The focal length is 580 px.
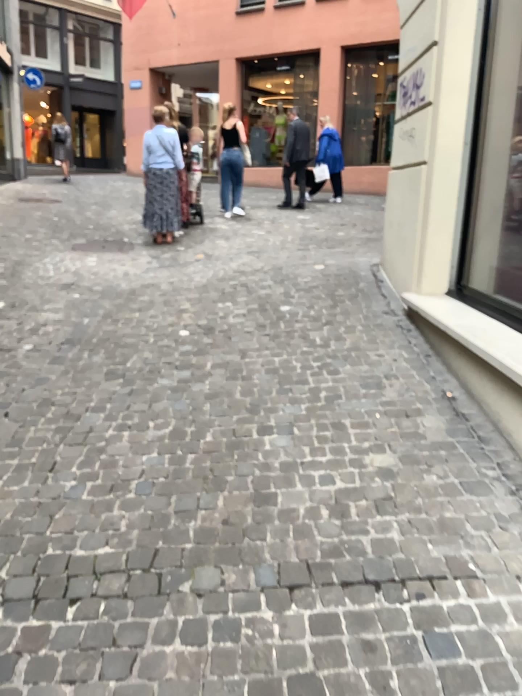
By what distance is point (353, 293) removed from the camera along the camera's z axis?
15.6 ft

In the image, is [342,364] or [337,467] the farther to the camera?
[342,364]

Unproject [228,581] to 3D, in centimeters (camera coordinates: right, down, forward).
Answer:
(-10, 77, 185)

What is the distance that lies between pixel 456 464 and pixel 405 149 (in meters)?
2.78

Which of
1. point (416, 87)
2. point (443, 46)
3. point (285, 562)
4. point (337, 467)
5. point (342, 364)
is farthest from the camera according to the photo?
point (416, 87)

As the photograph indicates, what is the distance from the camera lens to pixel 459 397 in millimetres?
2994

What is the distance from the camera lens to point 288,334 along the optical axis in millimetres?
3924

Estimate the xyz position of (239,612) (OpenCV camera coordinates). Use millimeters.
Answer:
(-61, 805, 1730)

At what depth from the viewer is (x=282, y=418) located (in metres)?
2.84

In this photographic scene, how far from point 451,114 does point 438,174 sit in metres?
0.38

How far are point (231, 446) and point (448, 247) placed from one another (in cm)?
221

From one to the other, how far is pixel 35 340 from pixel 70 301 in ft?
2.94

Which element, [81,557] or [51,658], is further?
[81,557]

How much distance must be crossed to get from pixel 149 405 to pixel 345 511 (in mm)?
1288

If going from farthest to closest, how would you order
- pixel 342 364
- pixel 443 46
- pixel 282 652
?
pixel 443 46 → pixel 342 364 → pixel 282 652

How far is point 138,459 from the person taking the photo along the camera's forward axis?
2543 mm

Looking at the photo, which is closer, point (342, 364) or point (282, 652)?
point (282, 652)

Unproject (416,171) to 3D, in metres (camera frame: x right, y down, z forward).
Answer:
(1.13, -1.23, 4.23)

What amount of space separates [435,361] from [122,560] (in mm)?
2186

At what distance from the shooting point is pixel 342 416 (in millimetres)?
2852

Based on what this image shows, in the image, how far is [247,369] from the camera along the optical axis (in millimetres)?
3412

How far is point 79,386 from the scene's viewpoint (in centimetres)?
330

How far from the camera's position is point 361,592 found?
1792mm
